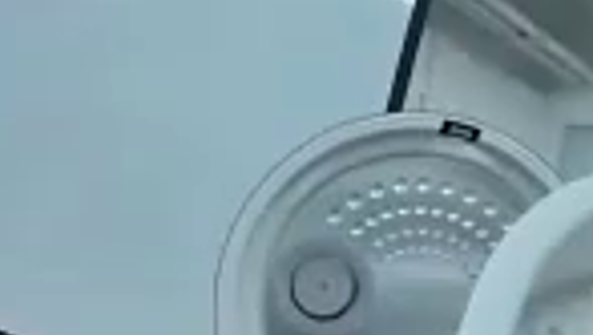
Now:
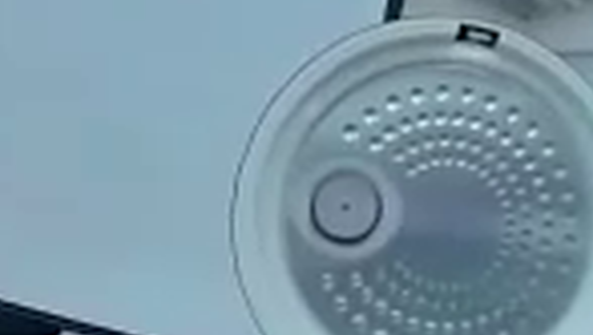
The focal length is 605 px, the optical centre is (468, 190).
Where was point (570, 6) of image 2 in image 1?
[589, 82]
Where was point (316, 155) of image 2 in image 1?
[300, 234]
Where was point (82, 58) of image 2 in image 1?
[100, 107]
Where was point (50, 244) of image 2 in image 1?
[52, 283]
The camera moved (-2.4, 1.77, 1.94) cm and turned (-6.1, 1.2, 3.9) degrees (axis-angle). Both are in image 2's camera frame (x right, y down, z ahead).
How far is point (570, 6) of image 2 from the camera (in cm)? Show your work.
Same point in image 1: (589, 82)
Lens distortion: too large to triangulate
Estimated depth ≈ 476.2 cm
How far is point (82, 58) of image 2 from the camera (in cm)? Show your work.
Same point in image 1: (100, 107)
Lens distortion: too large to triangulate
Estimated depth ≈ 78.6 cm
